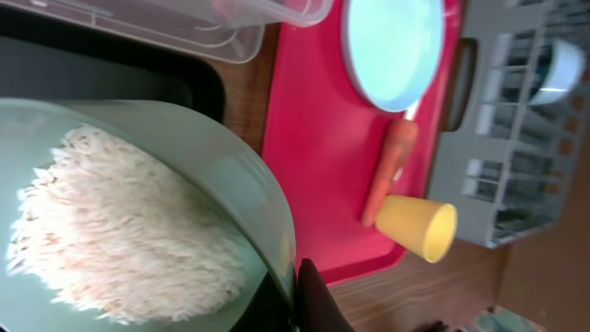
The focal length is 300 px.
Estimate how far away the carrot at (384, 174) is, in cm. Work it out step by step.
Physical size: about 14.2 cm
Edge pixels: (364, 224), (407, 120)
Size in the image = sqrt((407 - 364)^2 + (224 - 120)^2) = 113 px
Depth = focal length * physical size / size in the image = 300 * 14.2 / 113 = 37.7 cm
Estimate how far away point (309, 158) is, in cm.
32.4
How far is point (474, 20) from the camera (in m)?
0.46
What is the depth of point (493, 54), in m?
0.44
